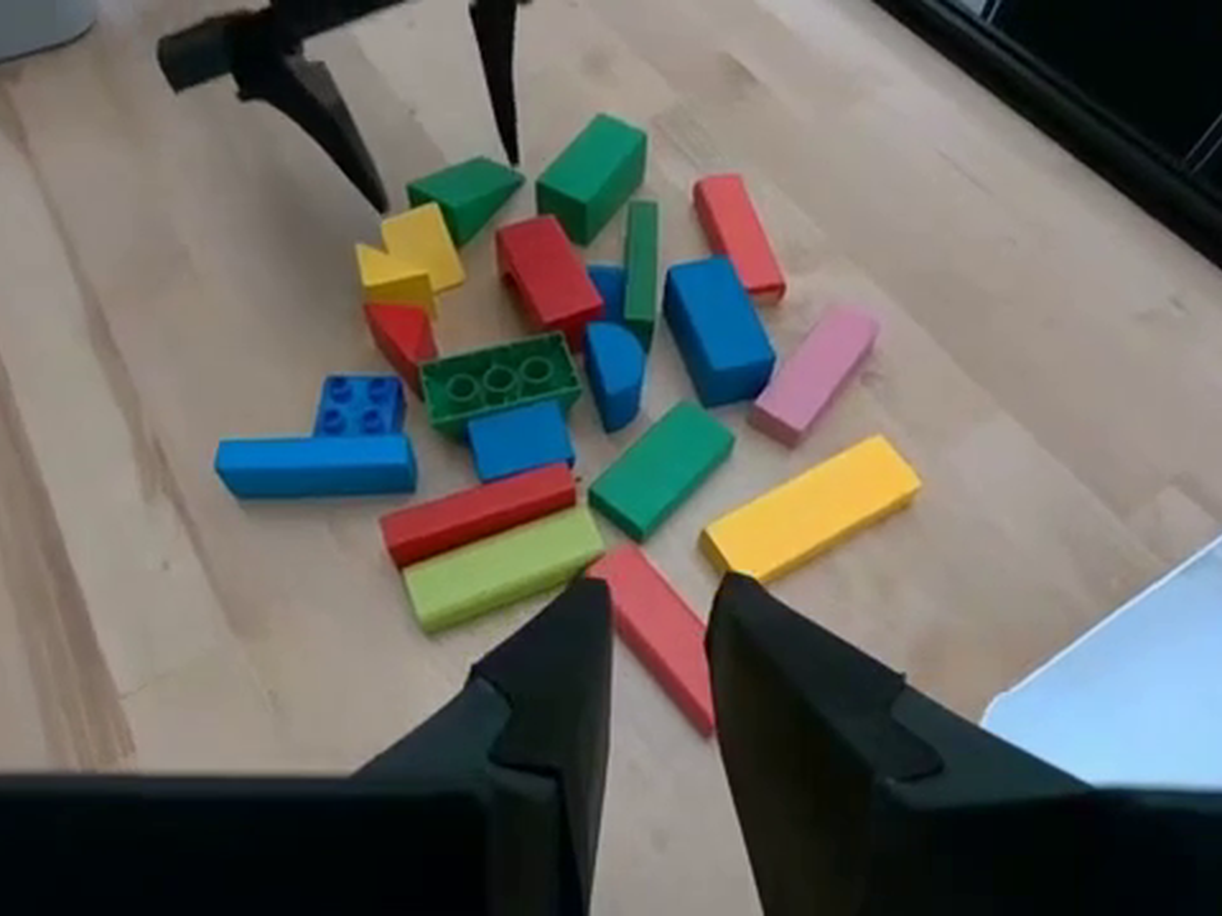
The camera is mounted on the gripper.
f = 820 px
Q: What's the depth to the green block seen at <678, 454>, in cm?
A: 34.3 centimeters
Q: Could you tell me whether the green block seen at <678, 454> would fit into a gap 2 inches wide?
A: yes
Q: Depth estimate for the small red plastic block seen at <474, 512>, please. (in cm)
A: 31.5 centimeters
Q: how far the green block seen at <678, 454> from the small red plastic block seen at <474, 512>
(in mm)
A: 88 millimeters
